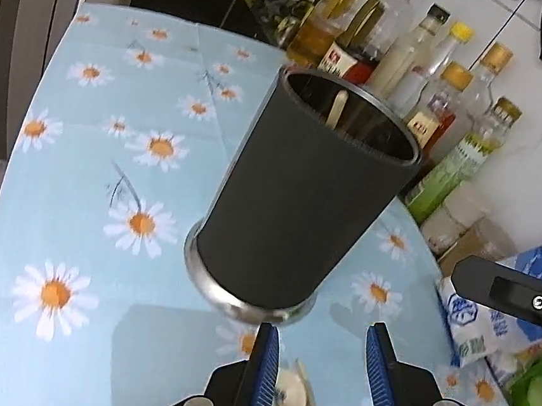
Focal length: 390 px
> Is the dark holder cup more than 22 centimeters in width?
No
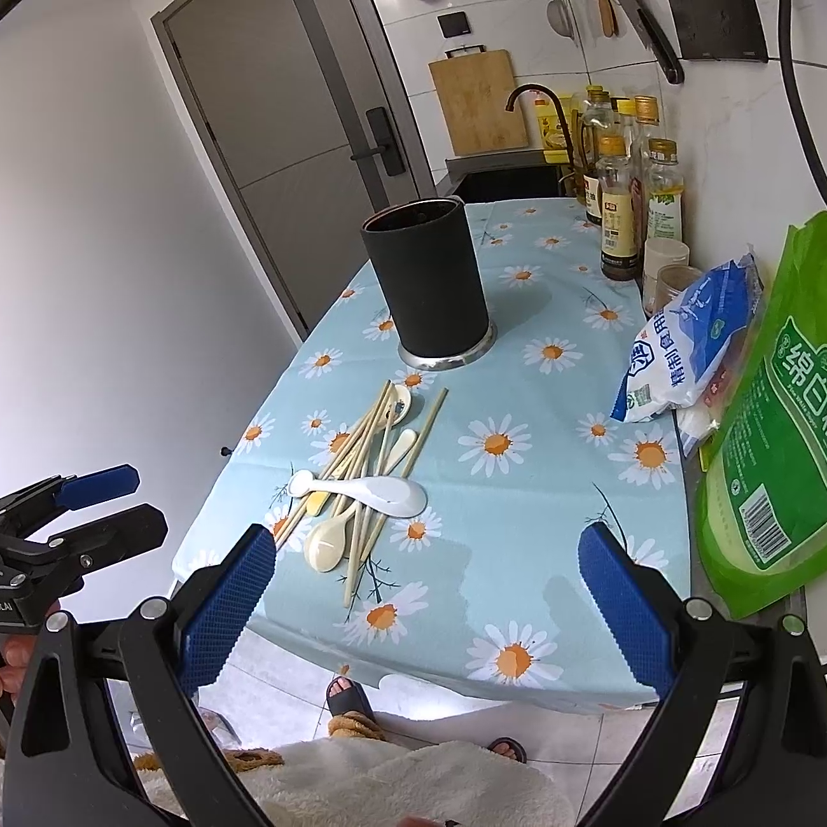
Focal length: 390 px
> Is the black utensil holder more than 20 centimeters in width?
No
